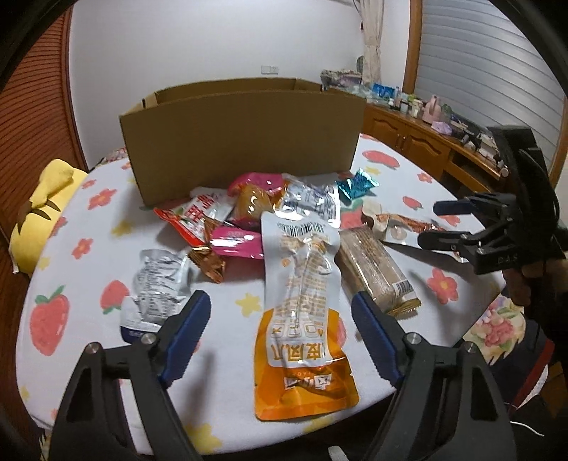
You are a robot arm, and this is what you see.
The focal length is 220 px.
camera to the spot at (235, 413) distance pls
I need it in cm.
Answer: It's 10.0 centimetres away.
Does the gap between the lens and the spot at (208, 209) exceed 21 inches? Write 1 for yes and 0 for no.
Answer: 0
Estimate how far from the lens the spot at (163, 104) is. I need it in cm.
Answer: Somewhere near 16.2 centimetres.
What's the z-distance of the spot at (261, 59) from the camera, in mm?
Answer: 1526 millimetres or so.
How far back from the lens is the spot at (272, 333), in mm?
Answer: It's about 130 millimetres away.
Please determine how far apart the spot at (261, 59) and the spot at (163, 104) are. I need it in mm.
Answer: Just about 2031 millimetres.
